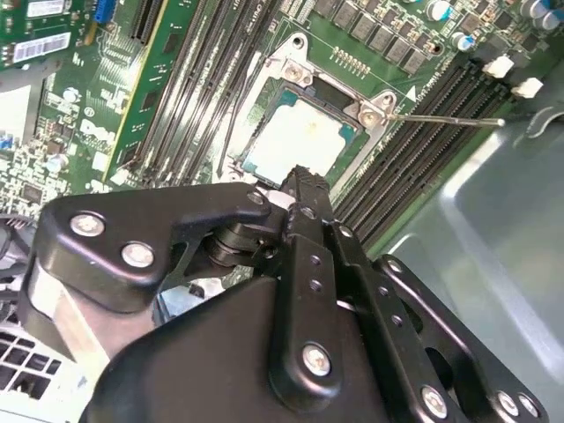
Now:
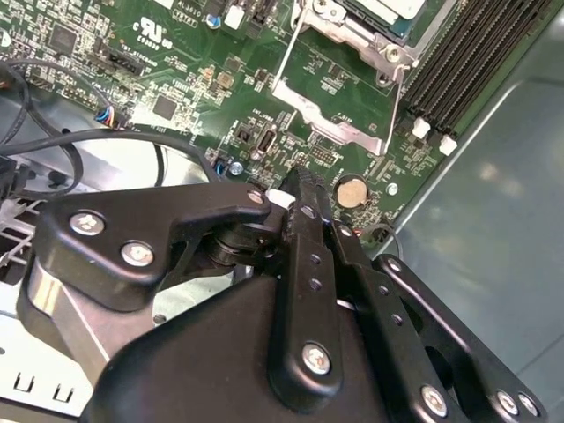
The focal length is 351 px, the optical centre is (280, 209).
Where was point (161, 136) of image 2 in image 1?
hidden
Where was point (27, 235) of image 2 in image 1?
[15, 335]
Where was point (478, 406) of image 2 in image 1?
on the gripper
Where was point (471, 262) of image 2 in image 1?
hidden
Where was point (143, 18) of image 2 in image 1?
[92, 181]
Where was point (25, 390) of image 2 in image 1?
out of view
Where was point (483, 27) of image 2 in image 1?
[378, 192]
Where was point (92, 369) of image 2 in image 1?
on the gripper
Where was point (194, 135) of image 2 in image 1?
hidden
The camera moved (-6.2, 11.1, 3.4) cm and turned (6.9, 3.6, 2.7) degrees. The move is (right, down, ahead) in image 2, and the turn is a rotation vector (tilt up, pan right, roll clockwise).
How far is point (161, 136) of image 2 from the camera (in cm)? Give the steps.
In image 1: hidden, so can't triangulate
Depth: about 19.6 cm
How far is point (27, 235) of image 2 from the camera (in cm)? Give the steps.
In image 1: (15, 335)
Lens distortion: small
Without the rotation = (15, 335) rotated by (-6.9, -3.6, -2.7) degrees = (-30, 408)
Shift in y = 408 - 235 = 173 px
Pixels from centre = 408 - 209 = 199 px
Depth = (focal length * move down - pixels from centre * move ahead) / shift = (351 * 11.1 - 199 * 3.4) / 173 = (3896.1 - 676.6) / 173 = 3219.5 / 173 = 18.6 cm
